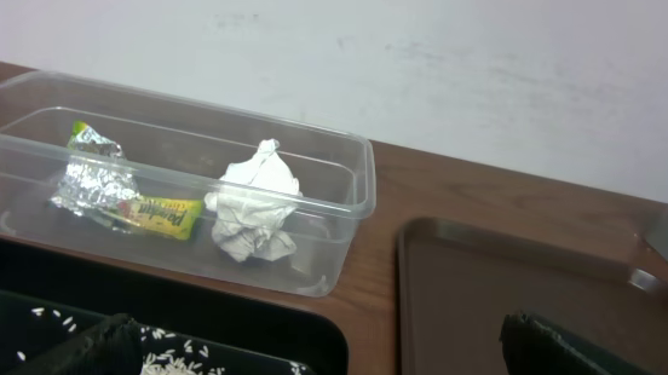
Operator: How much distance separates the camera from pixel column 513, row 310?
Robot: That's 35.6 cm.
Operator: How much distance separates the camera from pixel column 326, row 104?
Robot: That's 59.0 cm.
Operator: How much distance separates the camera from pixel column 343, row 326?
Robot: That's 30.3 cm.
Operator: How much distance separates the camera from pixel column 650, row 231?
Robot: That's 52.4 cm.
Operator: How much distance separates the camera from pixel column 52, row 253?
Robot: That's 24.7 cm.
